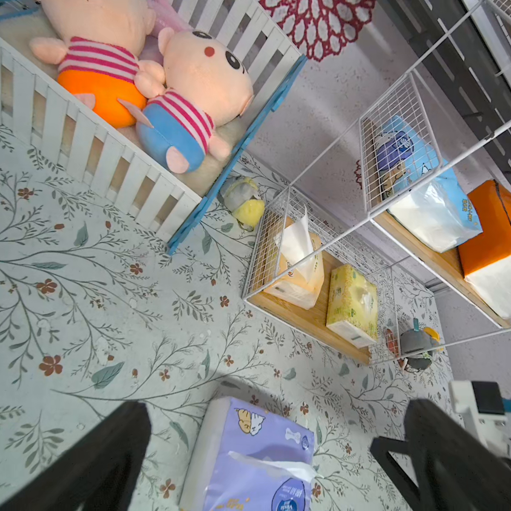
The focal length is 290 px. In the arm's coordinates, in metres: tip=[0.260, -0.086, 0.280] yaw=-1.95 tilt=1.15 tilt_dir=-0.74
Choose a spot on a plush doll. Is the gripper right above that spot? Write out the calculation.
Plush doll: at (101, 29)
Spot straight below the gripper: (107, 434)
Error right in the picture ≈ -0.135 m
Error up in the picture ≈ 0.356 m
Picture right, in the arm's axes = (cos(yaw), sin(yaw)) = (cos(-1.95), sin(-1.95)) = (-0.370, -0.929)
Picture up, in the arm's axes = (-sin(yaw), cos(yaw)) = (0.929, -0.370)
Move = error right × picture right + error up × picture up = -0.135 × (-0.370, -0.929) + 0.356 × (0.929, -0.370) = (0.381, -0.006) m
Goal = tip + move = (0.260, -0.086) + (0.381, -0.006) = (0.641, -0.092) m
Length of the move = √(0.381² + (-0.006)²) = 0.381 m
Lined up (within 0.02 m)? 0.381 ≥ 0.02, so no
